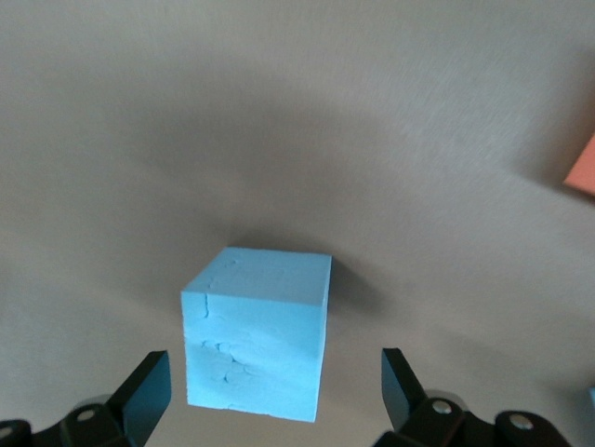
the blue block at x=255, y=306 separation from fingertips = 3 cm
